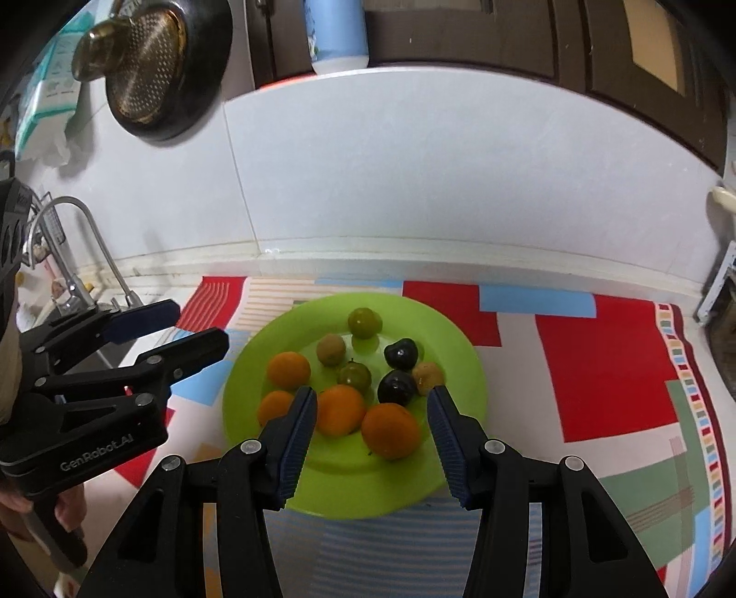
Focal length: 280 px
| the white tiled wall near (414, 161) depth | 24.5 centimetres |
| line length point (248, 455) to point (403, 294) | 25.7 centimetres |
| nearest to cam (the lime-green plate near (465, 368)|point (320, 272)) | the lime-green plate near (465, 368) |
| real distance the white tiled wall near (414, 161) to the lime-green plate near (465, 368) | 19.9 centimetres |
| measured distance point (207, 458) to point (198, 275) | 28.9 centimetres |
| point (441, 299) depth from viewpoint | 30.2 centimetres |
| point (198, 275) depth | 37.5 centimetres |
